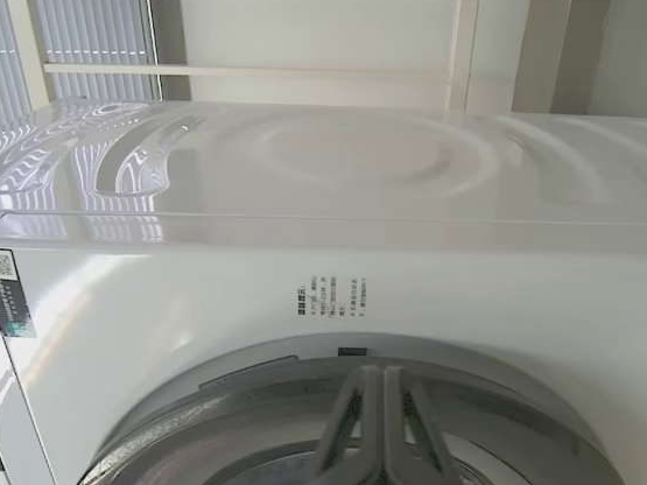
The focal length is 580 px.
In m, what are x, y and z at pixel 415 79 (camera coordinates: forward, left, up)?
(1.122, -0.182, 0.316)

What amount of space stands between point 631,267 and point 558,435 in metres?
0.12

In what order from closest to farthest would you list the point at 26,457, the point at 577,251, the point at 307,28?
1. the point at 577,251
2. the point at 26,457
3. the point at 307,28

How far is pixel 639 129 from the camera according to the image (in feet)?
2.07

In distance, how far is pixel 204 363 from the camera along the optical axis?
0.39 metres

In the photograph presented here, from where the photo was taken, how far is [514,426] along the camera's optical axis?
34.4cm

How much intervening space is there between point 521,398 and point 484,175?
0.20 m

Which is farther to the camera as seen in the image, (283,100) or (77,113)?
(283,100)

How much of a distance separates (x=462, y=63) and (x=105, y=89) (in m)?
0.68

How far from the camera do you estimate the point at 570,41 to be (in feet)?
3.07

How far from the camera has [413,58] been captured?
43.52 inches

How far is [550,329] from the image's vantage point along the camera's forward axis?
0.36 meters

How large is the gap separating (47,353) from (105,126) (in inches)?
10.67

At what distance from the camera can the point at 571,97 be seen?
38.09 inches

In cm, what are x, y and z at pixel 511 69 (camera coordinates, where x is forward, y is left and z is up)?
(110.9, -36.8, 33.8)

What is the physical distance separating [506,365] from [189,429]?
0.700ft

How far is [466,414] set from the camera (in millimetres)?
344

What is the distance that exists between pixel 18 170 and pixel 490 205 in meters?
0.38

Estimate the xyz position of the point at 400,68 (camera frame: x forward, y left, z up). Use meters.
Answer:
(1.114, -0.151, 0.335)

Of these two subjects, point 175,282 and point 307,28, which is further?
point 307,28

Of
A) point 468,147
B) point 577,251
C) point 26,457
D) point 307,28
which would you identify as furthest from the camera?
point 307,28

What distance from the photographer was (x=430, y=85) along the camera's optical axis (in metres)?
1.12
